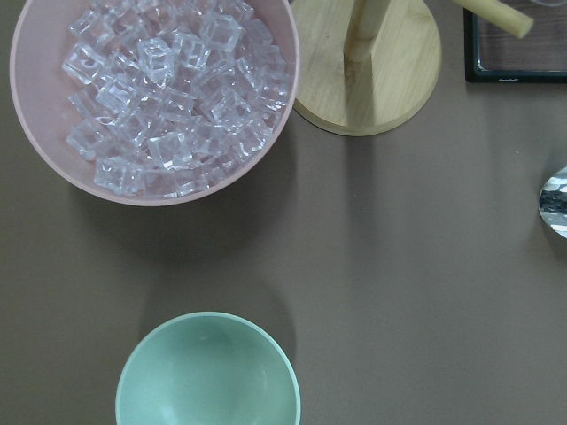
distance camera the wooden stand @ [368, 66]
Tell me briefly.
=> Somewhere near 14.4 inches.
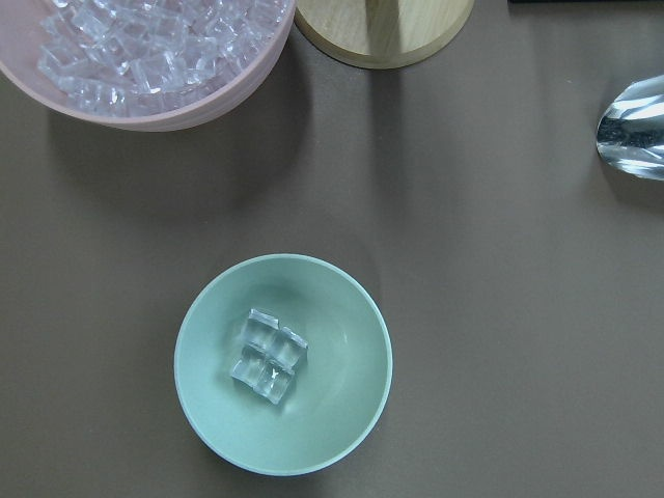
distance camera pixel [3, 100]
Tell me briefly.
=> Somewhere near 14.7 inches.
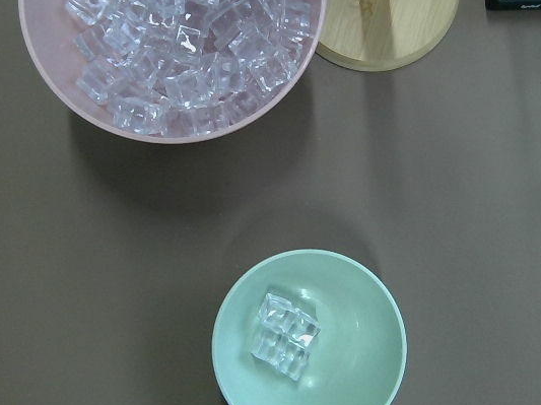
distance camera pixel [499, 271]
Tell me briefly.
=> Somewhere near 15.4 inches.
